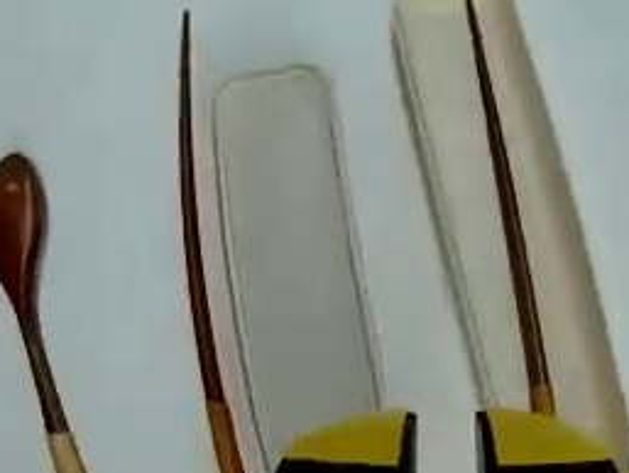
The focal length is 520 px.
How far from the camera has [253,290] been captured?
0.21 meters

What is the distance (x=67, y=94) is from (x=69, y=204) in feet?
0.18

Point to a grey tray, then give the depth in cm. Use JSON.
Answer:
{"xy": [299, 246], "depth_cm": 20.8}

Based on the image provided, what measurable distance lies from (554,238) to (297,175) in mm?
106

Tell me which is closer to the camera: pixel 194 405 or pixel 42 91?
pixel 194 405

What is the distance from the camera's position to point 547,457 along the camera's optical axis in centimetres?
8.5

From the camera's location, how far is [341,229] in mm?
208

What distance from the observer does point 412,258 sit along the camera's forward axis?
203mm

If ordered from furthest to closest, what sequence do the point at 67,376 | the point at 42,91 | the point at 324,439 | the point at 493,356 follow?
the point at 42,91, the point at 67,376, the point at 493,356, the point at 324,439

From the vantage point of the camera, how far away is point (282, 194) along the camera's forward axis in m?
0.21

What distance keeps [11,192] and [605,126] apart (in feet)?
0.92

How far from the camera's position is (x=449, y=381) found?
0.19 metres

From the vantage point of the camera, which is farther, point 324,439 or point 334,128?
point 334,128

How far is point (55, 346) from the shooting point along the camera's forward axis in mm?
215

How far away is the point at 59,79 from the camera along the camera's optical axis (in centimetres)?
23.6

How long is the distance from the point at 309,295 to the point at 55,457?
0.477 feet

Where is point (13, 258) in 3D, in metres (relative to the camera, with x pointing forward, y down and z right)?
(0.213, 0.014, -0.143)

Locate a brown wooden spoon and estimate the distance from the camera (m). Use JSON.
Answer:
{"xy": [30, 319], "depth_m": 0.214}

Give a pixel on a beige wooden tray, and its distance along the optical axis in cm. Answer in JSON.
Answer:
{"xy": [446, 136], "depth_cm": 20.4}

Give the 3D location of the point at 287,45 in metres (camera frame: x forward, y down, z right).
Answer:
(0.223, -0.085, -0.014)
